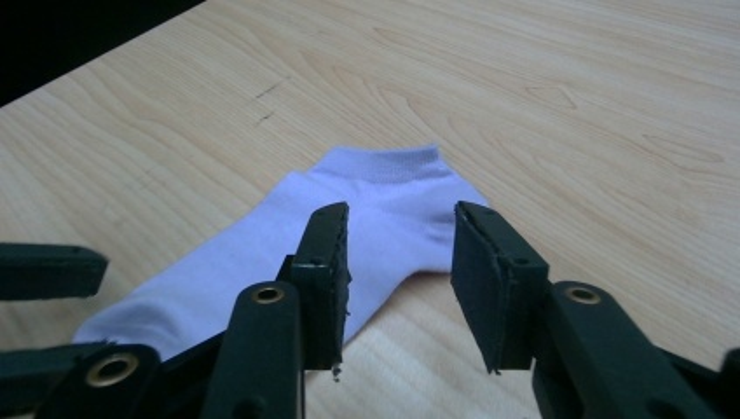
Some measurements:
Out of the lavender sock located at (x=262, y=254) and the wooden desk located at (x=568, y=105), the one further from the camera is the wooden desk.
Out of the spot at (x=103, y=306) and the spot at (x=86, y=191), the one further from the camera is the spot at (x=86, y=191).
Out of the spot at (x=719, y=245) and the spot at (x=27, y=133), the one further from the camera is the spot at (x=27, y=133).
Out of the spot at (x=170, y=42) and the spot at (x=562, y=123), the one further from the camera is the spot at (x=170, y=42).
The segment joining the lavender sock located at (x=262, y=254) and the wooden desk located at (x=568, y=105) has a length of 0.190 meters.
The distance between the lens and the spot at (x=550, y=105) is 0.222 meters.
